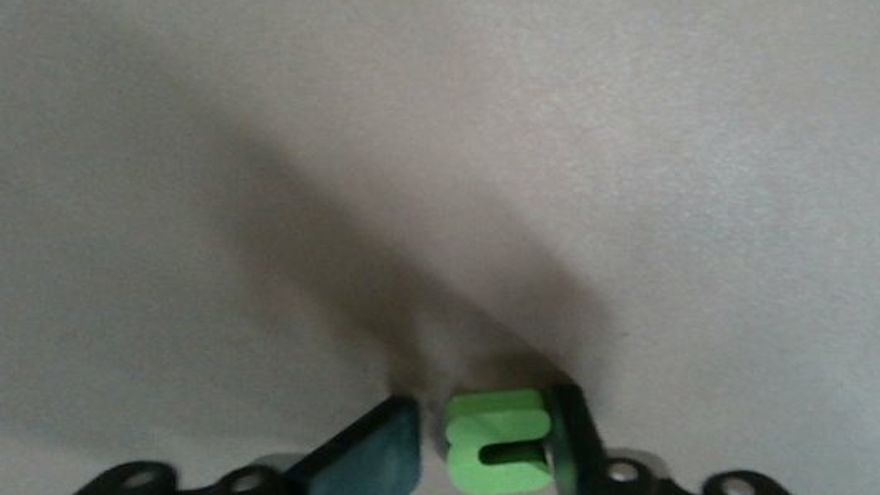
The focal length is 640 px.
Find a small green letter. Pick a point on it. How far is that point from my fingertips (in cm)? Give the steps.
Where the fingertips would meet: at (481, 441), depth ≈ 16.4 cm
Small green letter: at (495, 457), depth ≈ 14.6 cm
Forward = object depth - fingertip depth = 14.6 - 16.4 = -1.8 cm
Right of the fingertips ≈ 0.4 cm
Down from the fingertips ≈ -0.3 cm
Straight-line distance = √(forward² + right² + down²) = √((-1.8)² + 0.4² + (-0.3)²) = 1.9 cm
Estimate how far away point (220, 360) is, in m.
0.136
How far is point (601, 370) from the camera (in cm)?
15.1
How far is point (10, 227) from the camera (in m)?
0.122
